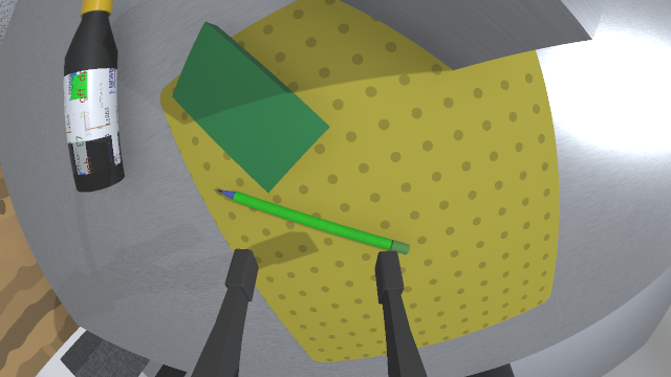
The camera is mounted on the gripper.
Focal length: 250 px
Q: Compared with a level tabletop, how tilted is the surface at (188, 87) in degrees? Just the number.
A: 13
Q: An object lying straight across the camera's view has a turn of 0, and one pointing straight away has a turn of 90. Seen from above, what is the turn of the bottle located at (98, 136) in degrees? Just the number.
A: 86
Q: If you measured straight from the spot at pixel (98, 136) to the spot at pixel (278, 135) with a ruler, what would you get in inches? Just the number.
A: 5.9
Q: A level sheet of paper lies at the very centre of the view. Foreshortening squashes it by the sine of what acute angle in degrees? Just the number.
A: 68
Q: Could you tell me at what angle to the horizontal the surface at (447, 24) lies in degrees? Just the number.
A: 90
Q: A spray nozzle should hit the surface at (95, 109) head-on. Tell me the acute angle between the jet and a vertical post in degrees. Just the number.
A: 71
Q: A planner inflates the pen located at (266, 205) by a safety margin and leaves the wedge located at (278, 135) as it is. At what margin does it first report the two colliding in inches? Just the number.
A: 0.2
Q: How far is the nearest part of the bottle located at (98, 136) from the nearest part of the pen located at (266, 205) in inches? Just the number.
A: 4.0
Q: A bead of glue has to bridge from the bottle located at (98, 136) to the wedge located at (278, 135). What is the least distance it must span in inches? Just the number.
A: 2.4
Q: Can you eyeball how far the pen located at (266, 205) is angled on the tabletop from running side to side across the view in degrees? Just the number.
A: 15
